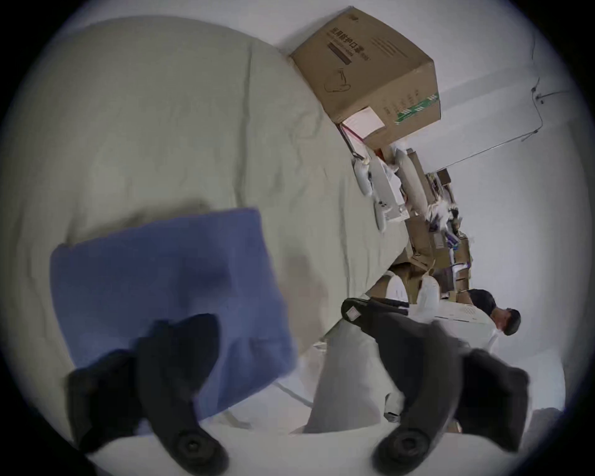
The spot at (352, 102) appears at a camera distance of 53 centimetres.
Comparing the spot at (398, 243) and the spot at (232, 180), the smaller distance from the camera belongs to the spot at (232, 180).
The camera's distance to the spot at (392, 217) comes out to 64 centimetres.
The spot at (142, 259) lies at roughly 12 centimetres from the camera.
